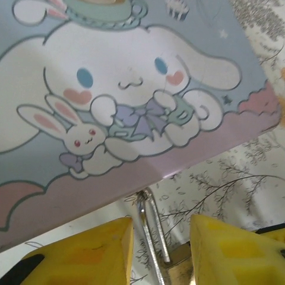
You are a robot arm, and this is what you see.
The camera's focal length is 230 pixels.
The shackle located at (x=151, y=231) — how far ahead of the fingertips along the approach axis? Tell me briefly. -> Looks like 44 millimeters.
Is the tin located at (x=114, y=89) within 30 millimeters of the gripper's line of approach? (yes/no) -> No
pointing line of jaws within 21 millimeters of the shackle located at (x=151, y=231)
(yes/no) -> No
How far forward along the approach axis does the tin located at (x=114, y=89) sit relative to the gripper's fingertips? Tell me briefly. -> 20 millimeters.
